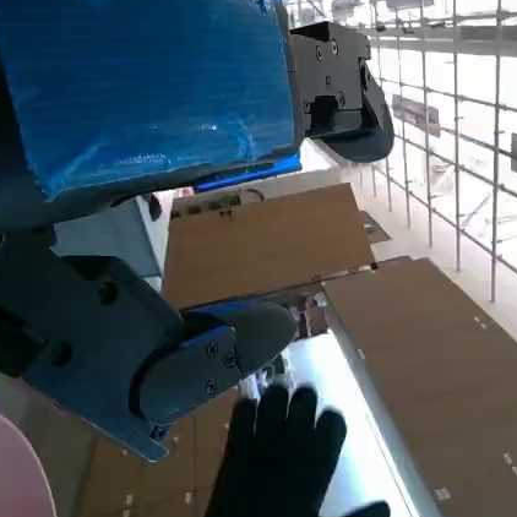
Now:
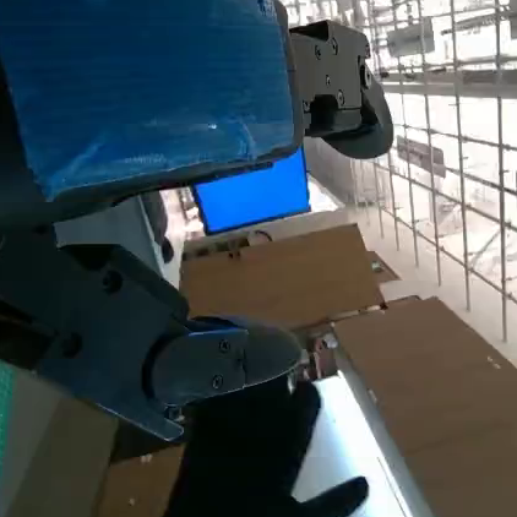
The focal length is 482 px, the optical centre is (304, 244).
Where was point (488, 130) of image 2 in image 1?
[485, 89]
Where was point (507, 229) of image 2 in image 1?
[500, 191]
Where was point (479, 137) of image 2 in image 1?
[476, 97]
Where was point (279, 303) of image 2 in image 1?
[271, 262]
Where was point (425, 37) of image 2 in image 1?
out of view
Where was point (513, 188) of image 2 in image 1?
[508, 149]
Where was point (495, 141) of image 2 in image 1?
[492, 101]
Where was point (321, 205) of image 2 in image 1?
[314, 164]
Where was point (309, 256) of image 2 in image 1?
[301, 215]
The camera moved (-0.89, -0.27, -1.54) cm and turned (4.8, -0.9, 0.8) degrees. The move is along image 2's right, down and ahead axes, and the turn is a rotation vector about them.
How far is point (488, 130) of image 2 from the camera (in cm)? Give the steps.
Same point in image 1: (485, 89)
Lens distortion: small
With the camera's turn undone = (485, 89) rotated by (-4.8, 0.9, -0.8) degrees = (488, 129)
Shift in y = 129 - 130 = -1 px, too small to triangulate
Depth by eye: about 338.6 cm
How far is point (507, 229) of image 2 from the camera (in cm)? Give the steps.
Same point in image 1: (500, 191)
Lens distortion: small
With the camera's turn undone = (500, 191) rotated by (-4.8, 0.9, -0.8) degrees = (507, 229)
Shift in x = 507 - 507 = 0 px, too small to triangulate
Depth by eye: about 346.4 cm
